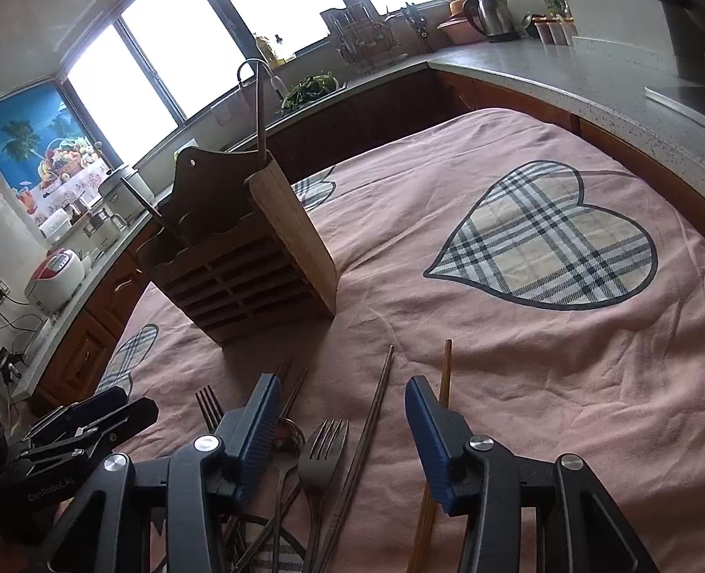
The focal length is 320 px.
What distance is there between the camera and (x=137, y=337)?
1.454 feet

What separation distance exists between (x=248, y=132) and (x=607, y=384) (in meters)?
1.943

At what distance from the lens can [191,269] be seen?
25.5cm

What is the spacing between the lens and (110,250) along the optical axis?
117.8 cm

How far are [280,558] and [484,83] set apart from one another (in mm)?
894

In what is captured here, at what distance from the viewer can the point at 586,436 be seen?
0.119m

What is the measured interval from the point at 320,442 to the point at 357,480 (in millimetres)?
39

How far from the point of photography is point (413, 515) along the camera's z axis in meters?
0.136

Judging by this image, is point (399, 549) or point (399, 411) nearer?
point (399, 549)

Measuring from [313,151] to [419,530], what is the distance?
53.96 inches

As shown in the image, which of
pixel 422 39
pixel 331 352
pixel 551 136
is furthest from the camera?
pixel 422 39

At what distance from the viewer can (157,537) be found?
17.1 cm

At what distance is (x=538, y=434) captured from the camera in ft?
0.448

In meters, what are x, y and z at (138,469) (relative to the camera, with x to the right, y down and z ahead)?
(-0.057, 0.049, 0.062)

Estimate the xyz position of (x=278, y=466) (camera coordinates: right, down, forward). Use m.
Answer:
(-0.049, 0.120, 0.188)

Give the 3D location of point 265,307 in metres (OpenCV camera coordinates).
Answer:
(-0.078, 0.019, 0.284)

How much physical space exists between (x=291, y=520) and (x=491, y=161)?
1.353ft

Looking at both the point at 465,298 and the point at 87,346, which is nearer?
the point at 465,298

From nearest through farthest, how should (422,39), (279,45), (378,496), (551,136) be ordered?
(378,496) → (551,136) → (422,39) → (279,45)

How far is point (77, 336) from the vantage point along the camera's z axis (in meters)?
0.826

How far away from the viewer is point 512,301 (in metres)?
0.208

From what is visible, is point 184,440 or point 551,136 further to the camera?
point 551,136

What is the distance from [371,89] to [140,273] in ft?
4.091
